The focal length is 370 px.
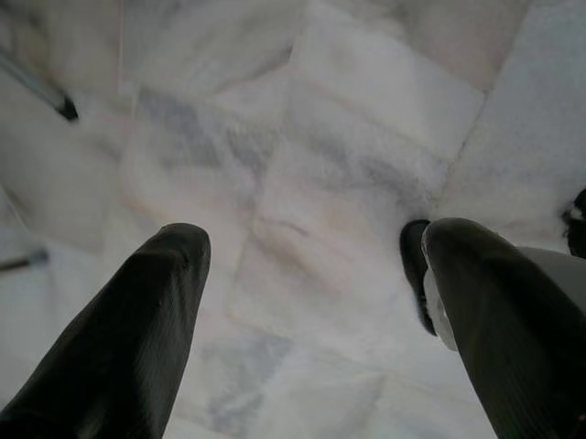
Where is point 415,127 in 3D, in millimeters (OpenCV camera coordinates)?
(190, -146, 589)

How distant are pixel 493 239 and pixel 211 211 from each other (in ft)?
2.005

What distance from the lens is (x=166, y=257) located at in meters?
0.078

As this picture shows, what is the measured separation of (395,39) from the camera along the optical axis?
577 mm

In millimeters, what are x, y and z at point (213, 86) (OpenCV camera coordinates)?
(-140, -227, 631)

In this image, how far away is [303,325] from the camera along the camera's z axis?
0.666 meters

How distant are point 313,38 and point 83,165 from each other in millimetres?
496

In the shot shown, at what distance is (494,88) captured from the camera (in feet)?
1.851

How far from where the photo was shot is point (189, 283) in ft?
0.276

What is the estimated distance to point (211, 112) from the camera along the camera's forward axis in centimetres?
63.7

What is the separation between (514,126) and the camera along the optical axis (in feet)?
1.862

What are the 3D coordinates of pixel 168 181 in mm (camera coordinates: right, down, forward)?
(-229, -68, 668)

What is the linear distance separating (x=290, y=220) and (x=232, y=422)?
0.424 metres

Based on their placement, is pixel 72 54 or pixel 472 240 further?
pixel 72 54

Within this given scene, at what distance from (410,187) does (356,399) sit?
1.304 ft

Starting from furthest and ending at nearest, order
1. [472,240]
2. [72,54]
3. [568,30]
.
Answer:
1. [72,54]
2. [568,30]
3. [472,240]

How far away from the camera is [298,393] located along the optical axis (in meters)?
0.693

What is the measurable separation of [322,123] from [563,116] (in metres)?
0.365

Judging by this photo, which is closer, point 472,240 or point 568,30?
point 472,240

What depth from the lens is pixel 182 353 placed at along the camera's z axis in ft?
0.270

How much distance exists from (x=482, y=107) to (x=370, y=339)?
16.77 inches

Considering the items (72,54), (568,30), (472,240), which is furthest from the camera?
(72,54)
